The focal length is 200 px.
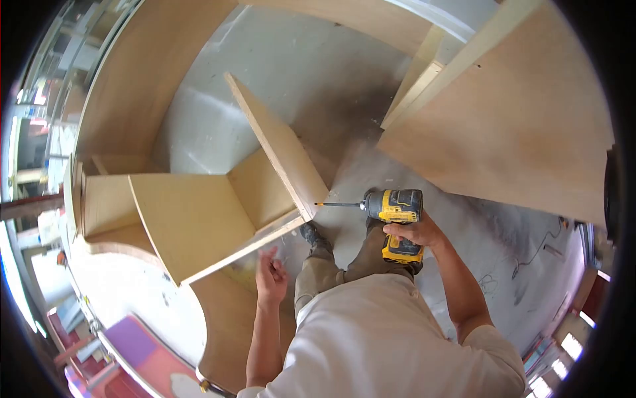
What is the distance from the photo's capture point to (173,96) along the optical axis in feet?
4.697

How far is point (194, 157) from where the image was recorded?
1.444 metres

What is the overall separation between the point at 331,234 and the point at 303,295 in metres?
0.758

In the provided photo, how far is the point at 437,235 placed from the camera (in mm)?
355

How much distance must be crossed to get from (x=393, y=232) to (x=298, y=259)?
104.3cm

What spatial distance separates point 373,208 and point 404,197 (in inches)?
2.66

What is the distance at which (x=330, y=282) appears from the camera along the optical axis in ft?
1.892

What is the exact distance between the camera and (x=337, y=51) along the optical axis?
1.218m

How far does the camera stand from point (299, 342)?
13.03 inches

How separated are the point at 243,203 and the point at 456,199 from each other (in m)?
1.513

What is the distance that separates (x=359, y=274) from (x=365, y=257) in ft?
0.385

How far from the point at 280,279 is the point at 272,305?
0.247ft

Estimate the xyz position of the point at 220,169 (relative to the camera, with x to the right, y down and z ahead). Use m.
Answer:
(-0.681, -0.212, 1.459)

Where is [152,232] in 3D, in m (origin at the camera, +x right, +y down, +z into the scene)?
(-0.573, 0.132, 0.576)

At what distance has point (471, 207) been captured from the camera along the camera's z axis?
3.926ft

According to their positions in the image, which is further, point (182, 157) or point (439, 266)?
point (182, 157)

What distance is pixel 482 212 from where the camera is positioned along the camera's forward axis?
3.836 ft

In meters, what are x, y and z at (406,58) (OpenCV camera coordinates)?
(0.769, -1.090, 1.201)

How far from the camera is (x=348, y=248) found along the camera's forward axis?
1.393 meters
